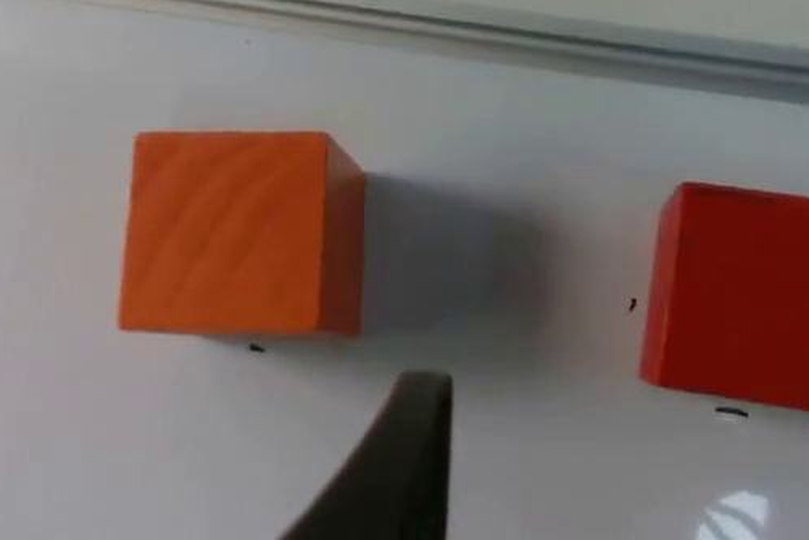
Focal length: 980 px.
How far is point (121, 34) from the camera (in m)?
0.317
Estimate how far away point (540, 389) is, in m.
0.282
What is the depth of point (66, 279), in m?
0.301
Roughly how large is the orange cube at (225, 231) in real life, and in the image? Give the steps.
Real span ≈ 6.5 cm
Edge pixels: (126, 230), (363, 234)
Span in pixels = √((363 − 126)² + (234 − 230)²) = 237 px
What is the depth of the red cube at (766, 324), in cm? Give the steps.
Real span ≈ 5.0 cm
Edge pixels: (756, 402), (785, 193)
Span in pixels = √((785 − 756)² + (402 − 193)²) = 211 px
Distance from the camera = focal length × real span / span in pixels = 980 × 5.0 / 211 = 23.2 cm
